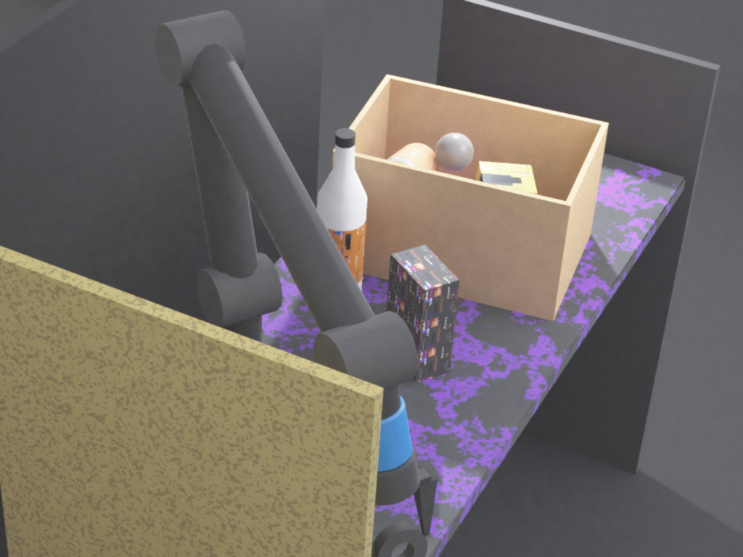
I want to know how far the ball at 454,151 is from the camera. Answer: 2.66 metres
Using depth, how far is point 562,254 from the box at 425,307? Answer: 0.27 metres
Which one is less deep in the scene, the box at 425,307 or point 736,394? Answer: the box at 425,307
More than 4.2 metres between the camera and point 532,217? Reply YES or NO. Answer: NO
